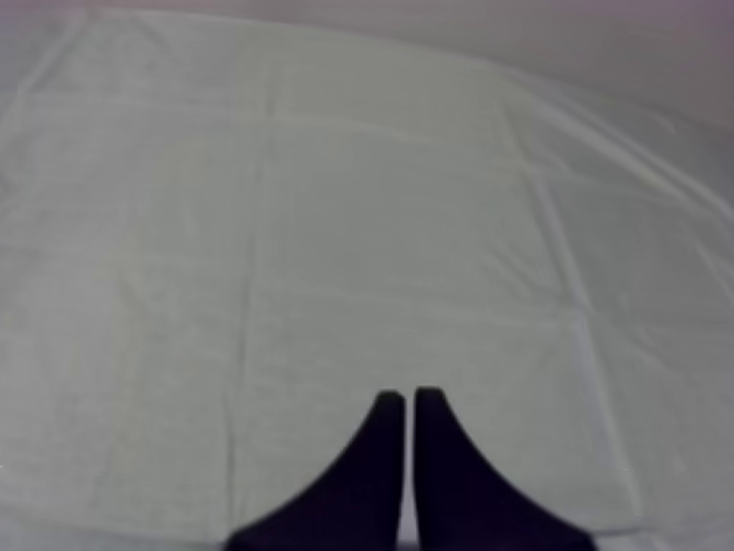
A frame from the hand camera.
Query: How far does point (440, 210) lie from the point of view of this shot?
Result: Approximately 41.8 cm.
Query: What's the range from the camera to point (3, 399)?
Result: I'd estimate 25.6 cm.
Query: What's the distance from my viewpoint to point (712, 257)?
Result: Looks like 45.0 cm.
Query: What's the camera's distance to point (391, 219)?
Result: About 40.3 cm from the camera.
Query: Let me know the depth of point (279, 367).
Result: It's about 30.3 cm away.
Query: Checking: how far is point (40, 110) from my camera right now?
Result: 42.2 cm.
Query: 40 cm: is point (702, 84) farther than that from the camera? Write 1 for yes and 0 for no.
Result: 1
